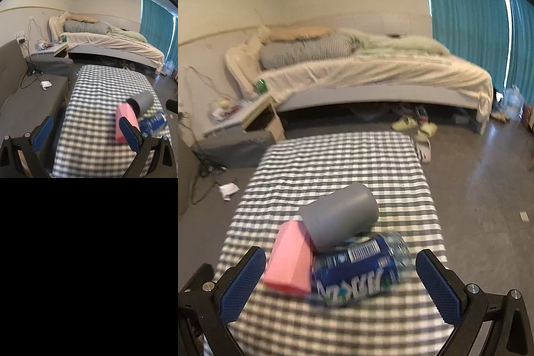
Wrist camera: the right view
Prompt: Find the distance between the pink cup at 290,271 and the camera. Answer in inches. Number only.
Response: 8

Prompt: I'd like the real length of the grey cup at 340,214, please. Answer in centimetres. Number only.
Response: 10

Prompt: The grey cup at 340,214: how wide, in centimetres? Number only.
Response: 7

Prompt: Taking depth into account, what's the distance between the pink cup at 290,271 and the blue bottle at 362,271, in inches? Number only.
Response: 3

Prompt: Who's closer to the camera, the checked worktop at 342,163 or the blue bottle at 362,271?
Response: blue bottle

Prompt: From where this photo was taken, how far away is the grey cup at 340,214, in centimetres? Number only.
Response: 24

